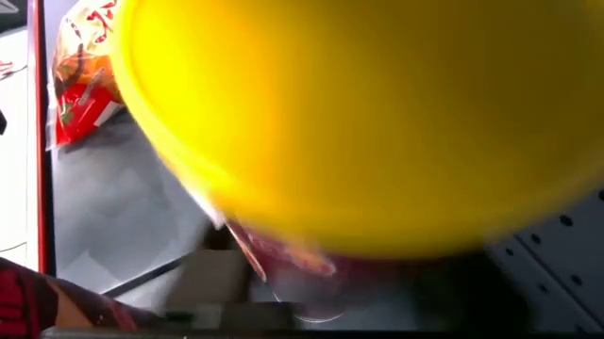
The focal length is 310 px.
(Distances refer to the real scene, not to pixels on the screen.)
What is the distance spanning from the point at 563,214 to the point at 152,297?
0.254 m

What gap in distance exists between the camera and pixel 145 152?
292mm

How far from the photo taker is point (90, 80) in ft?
0.953

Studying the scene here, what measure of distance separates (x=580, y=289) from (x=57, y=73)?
16.29 inches

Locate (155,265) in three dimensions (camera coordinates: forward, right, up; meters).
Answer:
(0.232, -0.108, -0.069)

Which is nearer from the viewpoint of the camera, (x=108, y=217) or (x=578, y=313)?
(x=578, y=313)

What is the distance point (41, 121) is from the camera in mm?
322

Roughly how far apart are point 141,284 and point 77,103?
0.188 m

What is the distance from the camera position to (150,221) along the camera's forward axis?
0.826 ft

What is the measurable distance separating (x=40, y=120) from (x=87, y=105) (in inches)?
2.74

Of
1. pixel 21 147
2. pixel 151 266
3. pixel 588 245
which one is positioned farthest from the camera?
pixel 21 147

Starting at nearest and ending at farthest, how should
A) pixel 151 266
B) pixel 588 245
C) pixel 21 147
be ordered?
pixel 588 245 < pixel 151 266 < pixel 21 147

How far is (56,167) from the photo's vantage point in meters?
0.285

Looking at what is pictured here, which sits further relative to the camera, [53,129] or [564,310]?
[53,129]

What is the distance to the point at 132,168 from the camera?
0.282 m

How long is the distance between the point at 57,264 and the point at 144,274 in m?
0.069

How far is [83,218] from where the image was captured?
0.835ft

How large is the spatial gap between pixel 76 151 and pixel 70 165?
1.6cm

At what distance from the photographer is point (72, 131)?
0.297 meters

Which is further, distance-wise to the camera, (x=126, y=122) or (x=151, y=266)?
(x=126, y=122)

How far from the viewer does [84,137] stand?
304mm

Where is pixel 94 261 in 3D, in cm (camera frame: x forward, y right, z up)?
(23.4, -15.4, -6.7)

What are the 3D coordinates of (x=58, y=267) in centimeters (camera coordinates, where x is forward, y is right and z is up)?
(23.3, -18.0, -7.1)
